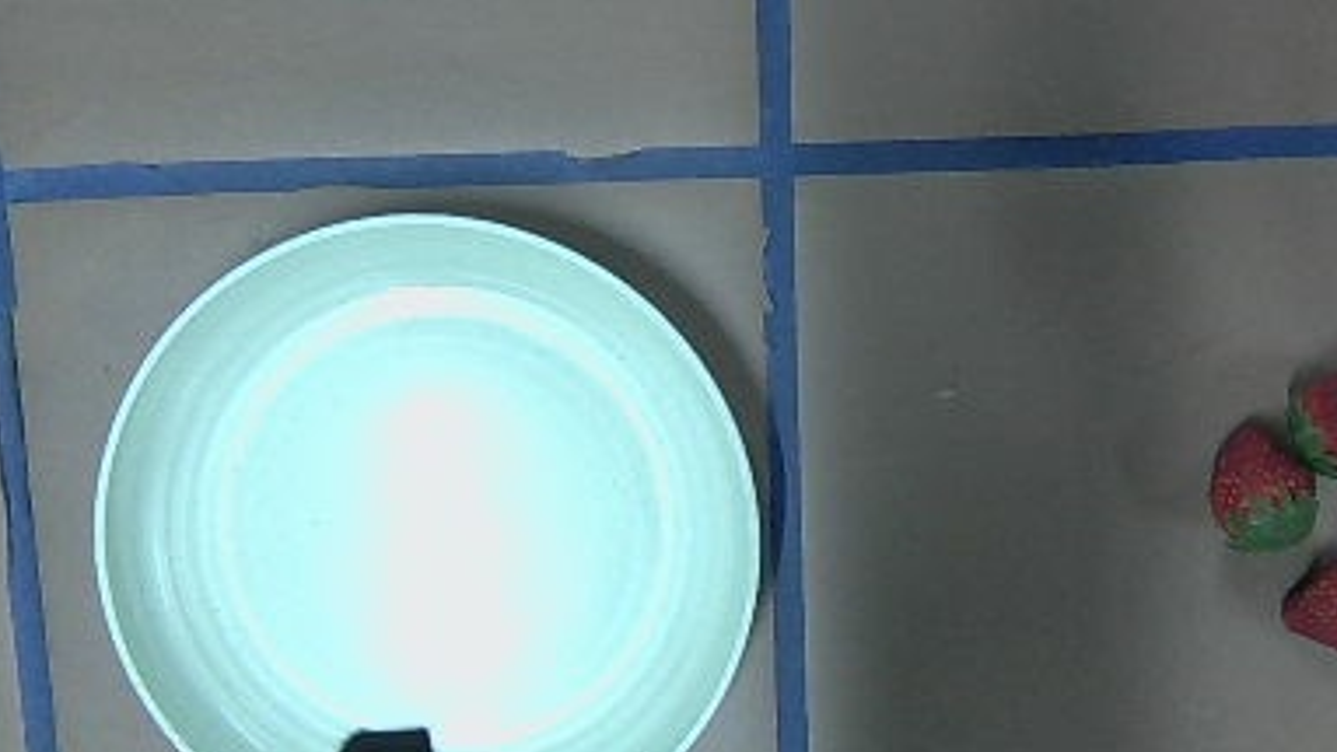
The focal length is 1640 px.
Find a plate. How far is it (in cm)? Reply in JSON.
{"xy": [425, 477], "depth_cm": 49.9}
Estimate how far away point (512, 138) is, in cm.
49.0
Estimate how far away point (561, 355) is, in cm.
49.1
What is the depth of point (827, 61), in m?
0.488
